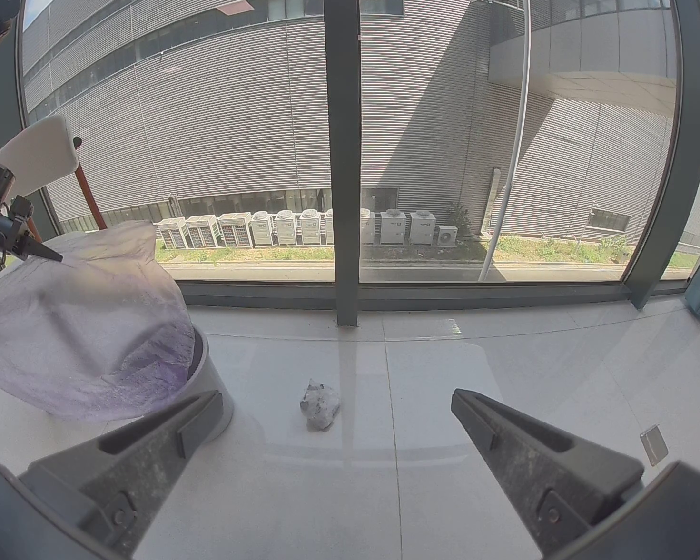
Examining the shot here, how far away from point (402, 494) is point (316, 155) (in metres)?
0.855

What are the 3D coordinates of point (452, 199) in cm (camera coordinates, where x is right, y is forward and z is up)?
(32.8, 73.4, 25.4)

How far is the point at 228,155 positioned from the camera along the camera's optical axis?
648 millimetres

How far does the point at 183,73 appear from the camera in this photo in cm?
48.9

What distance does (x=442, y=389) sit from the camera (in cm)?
61.1

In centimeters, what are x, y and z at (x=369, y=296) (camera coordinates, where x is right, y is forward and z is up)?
(6.6, 84.7, -5.7)

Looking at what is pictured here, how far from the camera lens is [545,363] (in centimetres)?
64.6

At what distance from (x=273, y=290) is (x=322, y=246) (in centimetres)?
24.3

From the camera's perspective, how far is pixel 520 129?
0.585m

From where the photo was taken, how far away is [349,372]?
2.174 feet

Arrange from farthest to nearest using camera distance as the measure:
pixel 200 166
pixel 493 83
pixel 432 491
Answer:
pixel 200 166
pixel 493 83
pixel 432 491

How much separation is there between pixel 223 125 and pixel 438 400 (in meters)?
0.969

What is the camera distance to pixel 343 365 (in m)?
0.683

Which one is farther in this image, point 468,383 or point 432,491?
point 468,383

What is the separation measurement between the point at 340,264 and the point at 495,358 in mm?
550

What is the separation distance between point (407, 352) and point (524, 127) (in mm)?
777

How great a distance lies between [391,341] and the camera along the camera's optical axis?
0.750 metres

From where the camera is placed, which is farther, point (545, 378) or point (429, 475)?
point (545, 378)

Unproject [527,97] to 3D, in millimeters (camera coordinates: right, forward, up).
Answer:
(537, 531, 535)

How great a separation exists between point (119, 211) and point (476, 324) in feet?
4.725

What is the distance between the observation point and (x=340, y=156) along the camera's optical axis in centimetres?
49.8

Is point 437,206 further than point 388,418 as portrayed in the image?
Yes

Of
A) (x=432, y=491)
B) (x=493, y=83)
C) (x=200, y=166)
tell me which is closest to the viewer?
(x=432, y=491)
